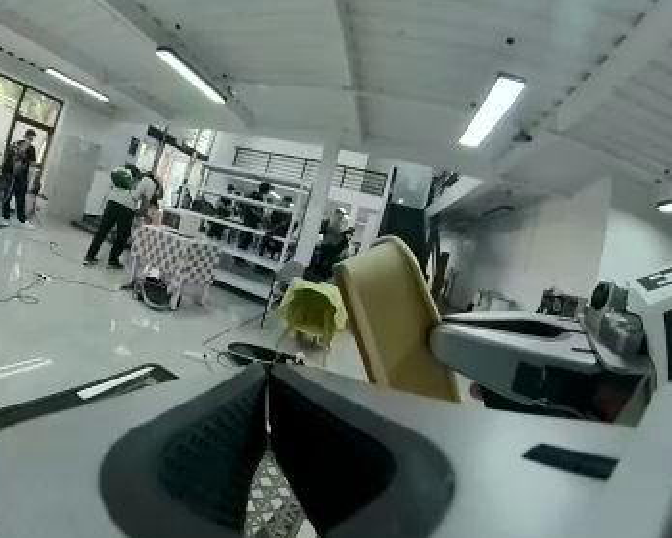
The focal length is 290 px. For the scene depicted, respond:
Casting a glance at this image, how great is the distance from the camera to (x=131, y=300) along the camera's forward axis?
2.447 metres

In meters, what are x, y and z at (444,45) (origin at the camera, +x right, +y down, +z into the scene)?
(0.962, -1.716, 1.930)

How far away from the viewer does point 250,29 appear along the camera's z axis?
205.9 centimetres

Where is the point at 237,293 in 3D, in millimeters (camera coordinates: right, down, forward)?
(-1390, 369, 3998)

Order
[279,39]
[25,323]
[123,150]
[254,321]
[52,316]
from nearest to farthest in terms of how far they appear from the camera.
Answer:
[25,323], [52,316], [279,39], [254,321], [123,150]

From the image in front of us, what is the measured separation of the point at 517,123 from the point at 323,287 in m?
2.670

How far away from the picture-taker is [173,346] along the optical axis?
2.040m

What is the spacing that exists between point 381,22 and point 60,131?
5681mm

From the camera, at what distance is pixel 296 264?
3.516 metres

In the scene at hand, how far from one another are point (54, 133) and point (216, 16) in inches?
174.37

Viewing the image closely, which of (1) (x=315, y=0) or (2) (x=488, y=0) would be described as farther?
(1) (x=315, y=0)

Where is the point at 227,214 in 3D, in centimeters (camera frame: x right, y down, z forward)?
(-174.3, -87.7, 441.7)

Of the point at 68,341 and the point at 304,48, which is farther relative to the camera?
the point at 304,48

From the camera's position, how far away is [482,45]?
71.62 inches

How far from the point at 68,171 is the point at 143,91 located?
231.3 cm

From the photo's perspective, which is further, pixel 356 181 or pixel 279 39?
pixel 356 181

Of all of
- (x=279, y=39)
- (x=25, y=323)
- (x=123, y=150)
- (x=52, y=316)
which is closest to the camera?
(x=25, y=323)

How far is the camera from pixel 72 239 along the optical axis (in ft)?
11.124

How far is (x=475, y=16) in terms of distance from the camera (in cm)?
155.4

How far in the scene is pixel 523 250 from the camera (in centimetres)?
483.1

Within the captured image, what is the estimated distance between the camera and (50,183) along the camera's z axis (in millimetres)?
3584

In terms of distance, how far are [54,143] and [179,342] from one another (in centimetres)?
499.2

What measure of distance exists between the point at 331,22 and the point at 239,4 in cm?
82.0
